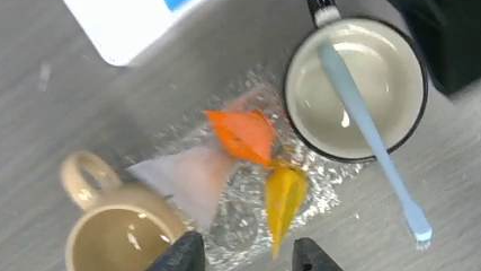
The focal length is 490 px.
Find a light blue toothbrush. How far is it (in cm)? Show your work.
Position in the image: (336, 69)
Edge pixels: (322, 44), (428, 240)
Size in the image = √((428 − 322)² + (240 − 44)²) = 223 px
Physical size ≈ 13.5 cm
Distance from the camera = focal length × physical size ÷ size in the image = 490 × 13.5 ÷ 223 = 29.7 cm
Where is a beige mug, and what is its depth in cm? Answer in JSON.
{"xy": [130, 226], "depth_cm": 42.0}
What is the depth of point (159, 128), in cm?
41.7
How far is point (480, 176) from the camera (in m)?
0.398
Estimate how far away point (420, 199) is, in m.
0.406
